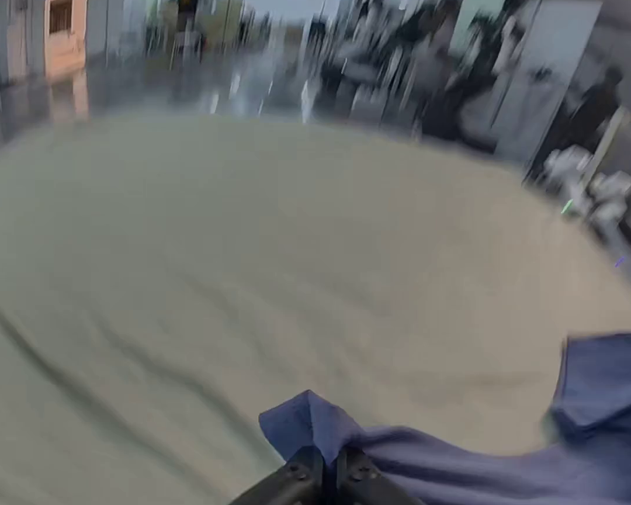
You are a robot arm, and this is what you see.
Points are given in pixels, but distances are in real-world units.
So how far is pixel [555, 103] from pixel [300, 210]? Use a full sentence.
The segment joining pixel [555, 103] and pixel [300, 210] has a length of 2838 millimetres.

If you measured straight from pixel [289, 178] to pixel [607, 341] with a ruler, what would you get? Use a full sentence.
Pixel [607, 341] lies at a distance from pixel [289, 178] of about 576 millimetres.

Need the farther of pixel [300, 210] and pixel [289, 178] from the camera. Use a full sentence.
Between pixel [300, 210] and pixel [289, 178], the one lying at greater depth is pixel [289, 178].

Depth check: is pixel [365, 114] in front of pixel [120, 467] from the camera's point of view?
no

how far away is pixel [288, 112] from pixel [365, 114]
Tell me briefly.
Pixel [365, 114] and pixel [288, 112] sit about 857 millimetres from each other.

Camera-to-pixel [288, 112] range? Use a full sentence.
From the viewpoint of this photo, pixel [288, 112] is 2844 millimetres away.

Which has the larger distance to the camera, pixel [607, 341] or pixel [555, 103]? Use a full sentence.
Of pixel [607, 341] and pixel [555, 103], the one farther from the camera is pixel [555, 103].

